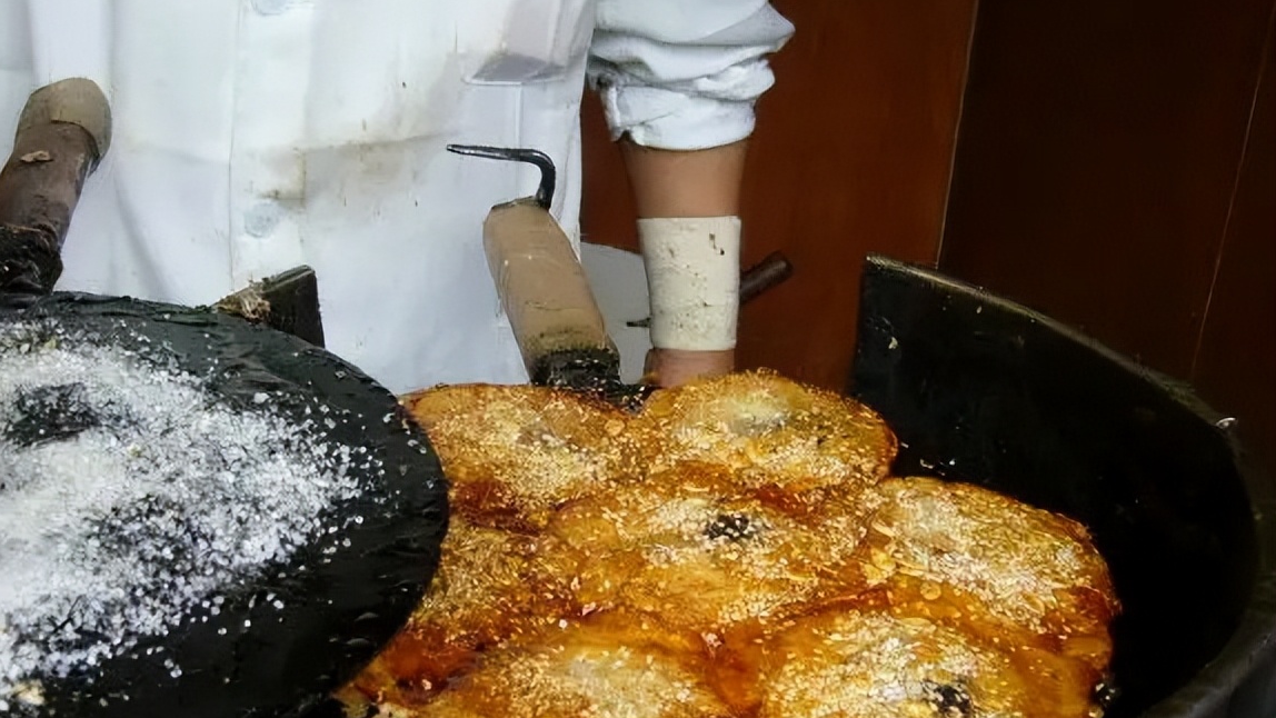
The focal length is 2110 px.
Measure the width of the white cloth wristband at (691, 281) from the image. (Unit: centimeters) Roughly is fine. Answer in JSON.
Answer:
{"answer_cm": 6}
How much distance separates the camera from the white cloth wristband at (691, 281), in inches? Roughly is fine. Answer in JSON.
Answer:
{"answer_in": 54}
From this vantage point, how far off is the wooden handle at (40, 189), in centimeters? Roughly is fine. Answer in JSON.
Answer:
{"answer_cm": 110}
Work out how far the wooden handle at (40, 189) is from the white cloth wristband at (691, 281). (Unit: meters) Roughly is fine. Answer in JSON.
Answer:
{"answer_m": 0.46}
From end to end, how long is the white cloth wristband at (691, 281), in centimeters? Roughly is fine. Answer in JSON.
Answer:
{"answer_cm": 9}
